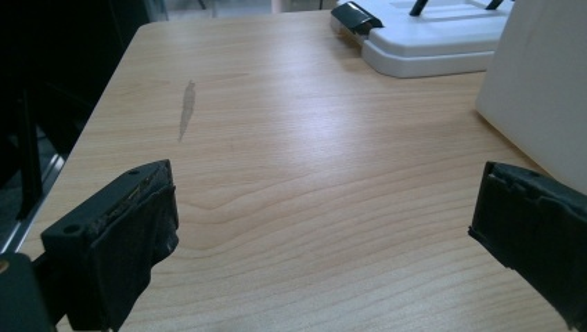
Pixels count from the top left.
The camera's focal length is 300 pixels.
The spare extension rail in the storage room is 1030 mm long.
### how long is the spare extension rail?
1030 mm

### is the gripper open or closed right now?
open

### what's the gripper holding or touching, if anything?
It isn't holding anything; there's just bare tabletop between the fingers.

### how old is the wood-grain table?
can't tell from the photo

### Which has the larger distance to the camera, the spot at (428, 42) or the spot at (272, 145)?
The spot at (428, 42)

